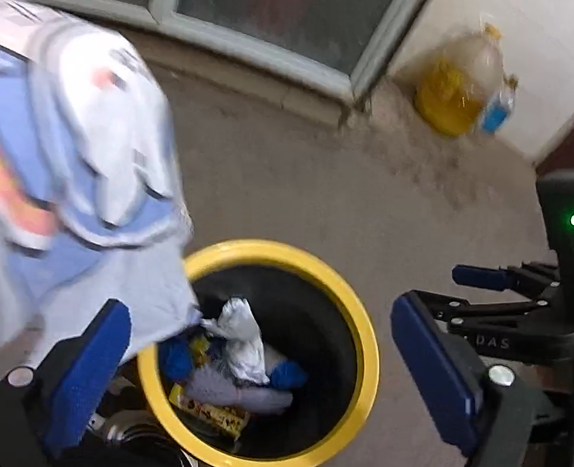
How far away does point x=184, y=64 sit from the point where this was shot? 96.5 centimeters.
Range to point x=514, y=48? 118.2 centimeters.
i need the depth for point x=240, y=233 77.3 centimeters.
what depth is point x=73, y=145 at 14.8 centimeters.
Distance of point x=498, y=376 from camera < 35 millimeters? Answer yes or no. No.
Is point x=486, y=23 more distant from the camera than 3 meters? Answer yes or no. No.
